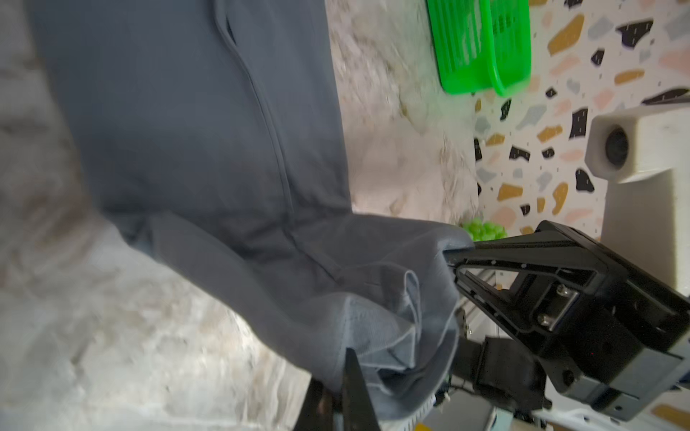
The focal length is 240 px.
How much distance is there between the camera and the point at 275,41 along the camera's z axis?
222mm

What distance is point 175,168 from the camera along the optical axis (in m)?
0.174

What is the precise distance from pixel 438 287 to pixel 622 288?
9.0 centimetres

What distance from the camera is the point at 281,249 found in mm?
219

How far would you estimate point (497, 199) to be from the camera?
23.81 inches

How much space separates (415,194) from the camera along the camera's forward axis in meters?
0.393

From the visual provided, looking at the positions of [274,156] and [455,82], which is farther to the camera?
[455,82]

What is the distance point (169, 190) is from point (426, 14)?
0.477 metres

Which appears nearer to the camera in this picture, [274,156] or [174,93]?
[174,93]

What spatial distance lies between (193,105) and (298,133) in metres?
0.091

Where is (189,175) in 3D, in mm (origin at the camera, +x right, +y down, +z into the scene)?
(-113, -34, 180)

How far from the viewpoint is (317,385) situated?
7.3 cm

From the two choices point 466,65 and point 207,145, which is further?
point 466,65

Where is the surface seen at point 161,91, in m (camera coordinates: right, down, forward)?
(-0.125, -0.087, 0.169)

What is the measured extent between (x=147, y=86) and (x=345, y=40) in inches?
8.79

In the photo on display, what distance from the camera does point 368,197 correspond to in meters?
0.320

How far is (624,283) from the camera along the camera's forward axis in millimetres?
123

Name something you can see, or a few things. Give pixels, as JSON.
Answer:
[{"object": "bright green mesh basket", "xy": [482, 49]}]
